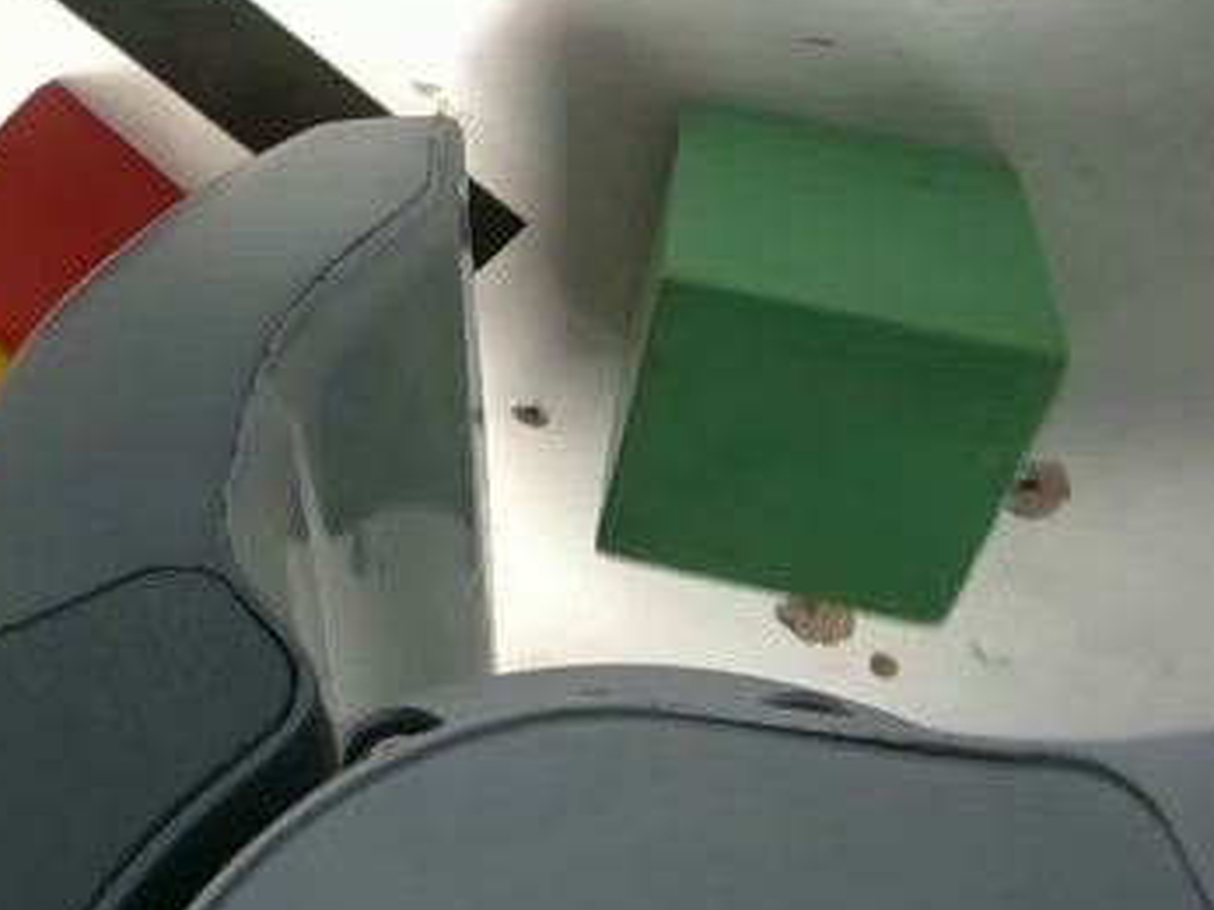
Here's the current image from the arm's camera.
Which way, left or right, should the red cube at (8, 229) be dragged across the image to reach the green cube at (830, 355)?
right
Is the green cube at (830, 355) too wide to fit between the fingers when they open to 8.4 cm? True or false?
false
